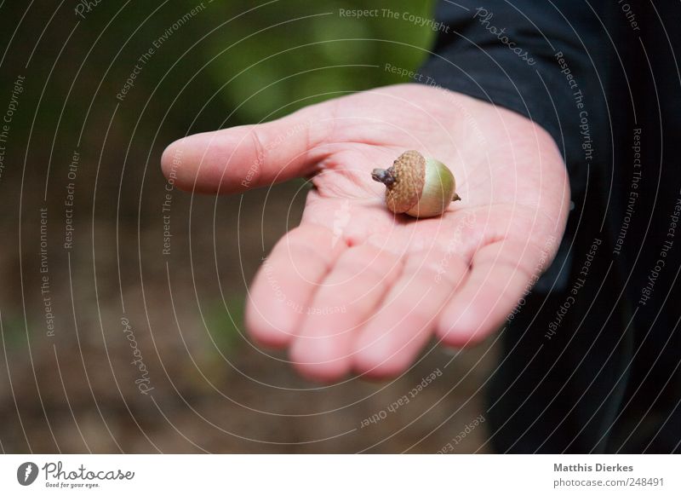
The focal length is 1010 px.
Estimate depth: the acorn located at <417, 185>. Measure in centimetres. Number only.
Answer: 31.4
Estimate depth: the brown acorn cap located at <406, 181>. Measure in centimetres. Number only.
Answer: 31.4
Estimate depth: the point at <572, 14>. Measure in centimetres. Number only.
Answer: 33.4
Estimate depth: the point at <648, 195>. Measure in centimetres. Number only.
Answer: 31.9
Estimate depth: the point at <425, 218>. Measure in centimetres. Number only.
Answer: 31.5
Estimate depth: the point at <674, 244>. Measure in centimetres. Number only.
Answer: 31.7
